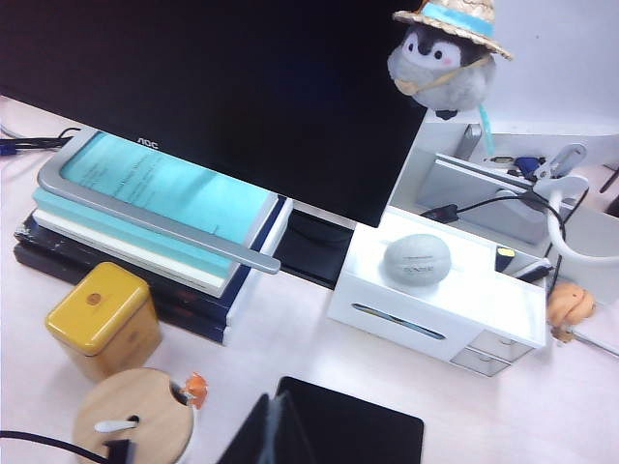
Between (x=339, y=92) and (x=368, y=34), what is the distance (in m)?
0.054

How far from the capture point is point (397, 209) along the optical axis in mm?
561

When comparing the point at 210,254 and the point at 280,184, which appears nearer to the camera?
the point at 280,184

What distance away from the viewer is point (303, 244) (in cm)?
65.7

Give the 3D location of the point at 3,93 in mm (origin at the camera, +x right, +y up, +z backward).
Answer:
(-350, 154, -493)

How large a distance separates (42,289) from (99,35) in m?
0.337

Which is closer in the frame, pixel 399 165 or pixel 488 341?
pixel 399 165

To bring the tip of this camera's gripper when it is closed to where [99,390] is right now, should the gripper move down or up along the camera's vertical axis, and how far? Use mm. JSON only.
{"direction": "down", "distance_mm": 114}

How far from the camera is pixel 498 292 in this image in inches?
20.25

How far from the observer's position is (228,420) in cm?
50.0

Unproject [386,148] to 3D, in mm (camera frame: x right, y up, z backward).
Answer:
(62, 71, -380)

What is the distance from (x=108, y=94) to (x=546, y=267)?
528mm

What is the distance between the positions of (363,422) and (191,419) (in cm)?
20.6

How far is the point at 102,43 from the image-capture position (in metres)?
0.394

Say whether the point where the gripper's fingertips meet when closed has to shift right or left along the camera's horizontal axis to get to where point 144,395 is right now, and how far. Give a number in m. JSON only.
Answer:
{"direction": "left", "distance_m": 0.154}

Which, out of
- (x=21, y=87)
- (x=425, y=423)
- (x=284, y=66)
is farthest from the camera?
(x=425, y=423)

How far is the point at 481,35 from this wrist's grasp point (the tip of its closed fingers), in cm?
23.5

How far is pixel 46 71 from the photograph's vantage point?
1.454 ft

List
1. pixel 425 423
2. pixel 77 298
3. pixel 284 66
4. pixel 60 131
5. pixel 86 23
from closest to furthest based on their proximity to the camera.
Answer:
pixel 284 66 → pixel 86 23 → pixel 77 298 → pixel 425 423 → pixel 60 131

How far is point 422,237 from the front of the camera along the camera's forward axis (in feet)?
1.594

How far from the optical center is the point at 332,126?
1.247 feet

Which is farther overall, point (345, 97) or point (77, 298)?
point (77, 298)

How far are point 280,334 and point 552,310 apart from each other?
333 millimetres

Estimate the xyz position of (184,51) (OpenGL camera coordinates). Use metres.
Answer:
(-0.110, 0.151, -0.372)

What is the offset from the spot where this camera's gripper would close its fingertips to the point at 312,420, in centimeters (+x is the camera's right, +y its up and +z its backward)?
(0.6, -18.4, -41.6)

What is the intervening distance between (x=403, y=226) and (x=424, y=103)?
0.277m

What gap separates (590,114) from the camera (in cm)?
60.0
